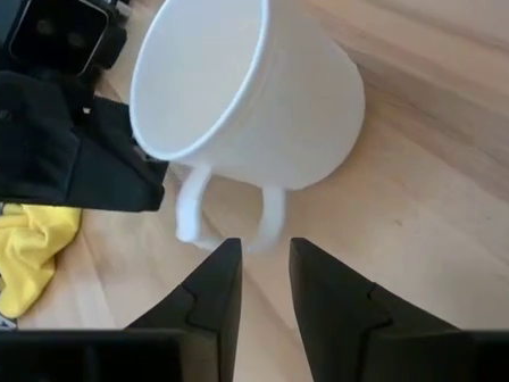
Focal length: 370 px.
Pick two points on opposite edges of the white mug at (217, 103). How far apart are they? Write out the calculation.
Actual size ~ 10.7 cm
Endpoints: (143, 42), (313, 183)
Size in the image = sqrt((313 - 143)**2 + (183 - 42)**2) = 221 px
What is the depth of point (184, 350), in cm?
3.9
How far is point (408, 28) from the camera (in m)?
0.18
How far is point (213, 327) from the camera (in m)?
0.06
